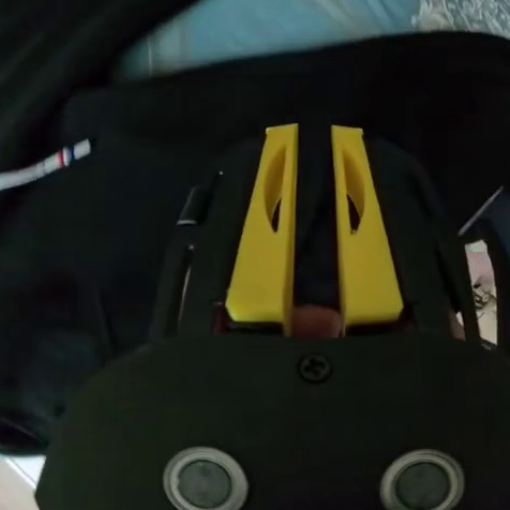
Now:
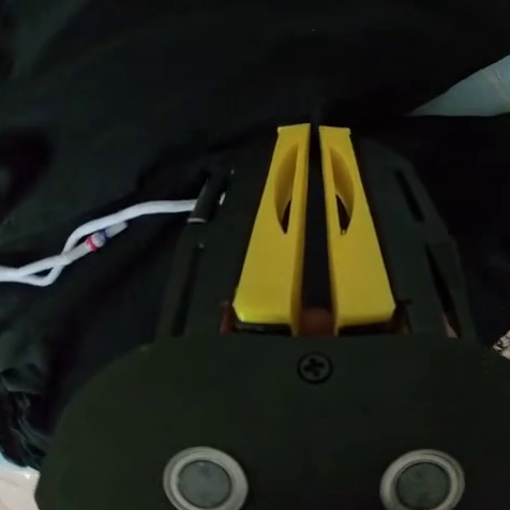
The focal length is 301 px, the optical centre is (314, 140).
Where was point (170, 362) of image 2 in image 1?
on the gripper
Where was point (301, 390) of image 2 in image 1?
on the gripper
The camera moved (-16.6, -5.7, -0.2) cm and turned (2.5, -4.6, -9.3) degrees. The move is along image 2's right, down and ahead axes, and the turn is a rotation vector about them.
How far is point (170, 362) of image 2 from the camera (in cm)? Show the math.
Match in image 1: it moves with the camera, so can't triangulate
Estimated depth ≈ 4.6 cm
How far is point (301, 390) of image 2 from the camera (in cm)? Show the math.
Match in image 1: it moves with the camera, so can't triangulate
Estimated depth ≈ 4.4 cm
